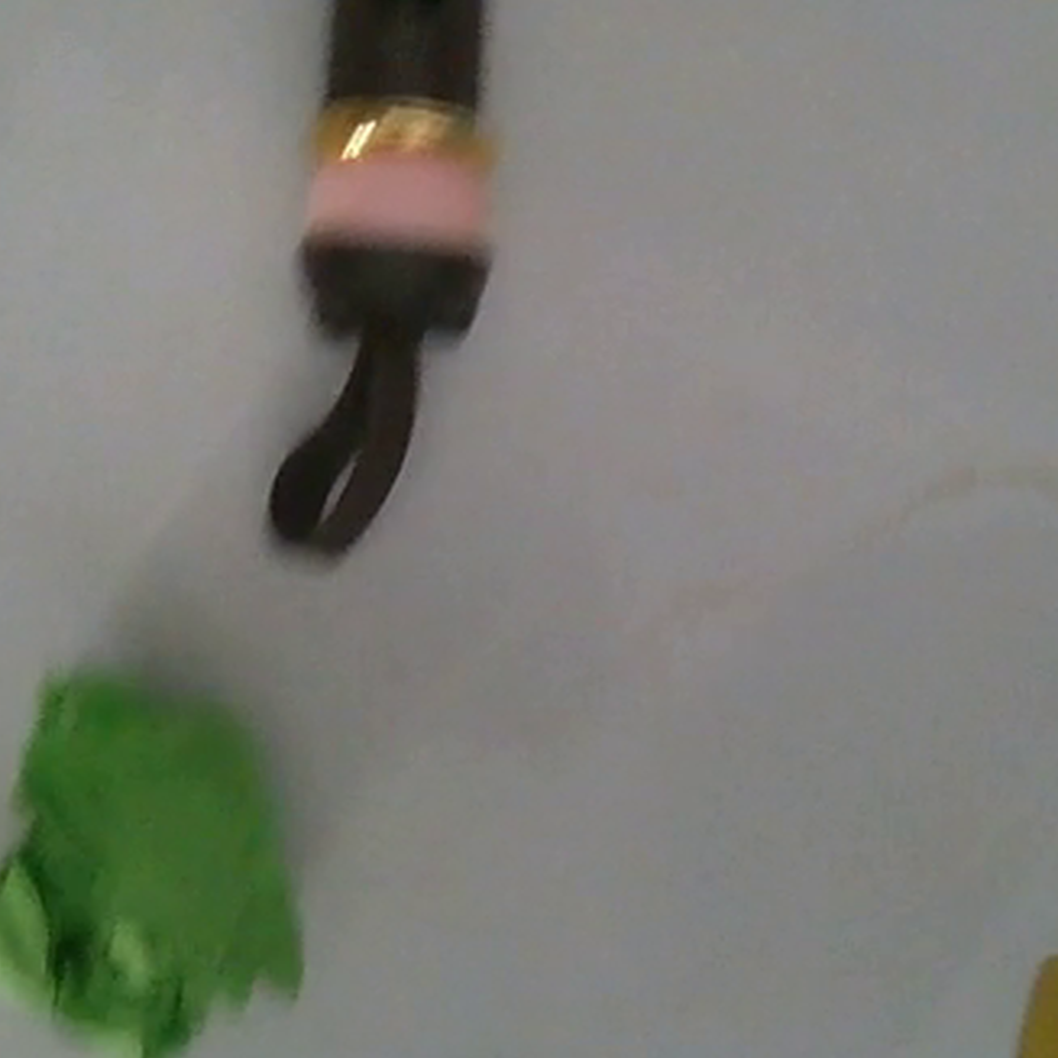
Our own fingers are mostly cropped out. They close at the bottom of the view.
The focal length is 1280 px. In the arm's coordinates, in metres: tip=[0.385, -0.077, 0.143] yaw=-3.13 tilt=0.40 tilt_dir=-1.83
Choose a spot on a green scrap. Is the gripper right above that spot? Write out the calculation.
Green scrap: pixel (143, 865)
Spot straight below the gripper: (405, 716)
Offset right in the picture: about -0.038 m
Offset up in the picture: about -0.014 m
Picture right, in the arm's axes = (cos(yaw), sin(yaw)) = (cos(-3.13), sin(-3.13)) = (-1.000, -0.012)
Picture up, in the arm's axes = (-sin(yaw), cos(yaw)) = (0.012, -1.000)
Move = offset right * picture right + offset up * picture up = -0.038 * (-1.000, -0.012) + (-0.014) * (0.012, -1.000) = (0.038, 0.014) m
New position = tip + move = (0.385, -0.077) + (0.038, 0.014) = (0.423, -0.063) m
Distance to move = sqrt(0.038^2 + 0.014^2) = 0.040 m
Lined up (within 0.02 m)? 0.040 >= 0.02, so no
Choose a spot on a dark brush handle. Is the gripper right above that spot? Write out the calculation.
Dark brush handle: pixel (396, 69)
Spot straight below the gripper: (405, 716)
Offset right in the picture: about -0.001 m
Offset up in the picture: about 0.098 m
Picture right, in the arm's axes = (cos(yaw), sin(yaw)) = (cos(-3.13), sin(-3.13)) = (-1.000, -0.012)
Picture up, in the arm's axes = (-sin(yaw), cos(yaw)) = (0.012, -1.000)
Move = offset right * picture right + offset up * picture up = -0.001 * (-1.000, -0.012) + 0.098 * (0.012, -1.000) = (0.002, -0.098) m
New position = tip + move = (0.385, -0.077) + (0.002, -0.098) = (0.387, -0.175) m
Distance to move = sqrt(0.002^2 + (-0.098)^2) = 0.098 m
Lined up (within 0.02 m)? 0.098 >= 0.02, so no
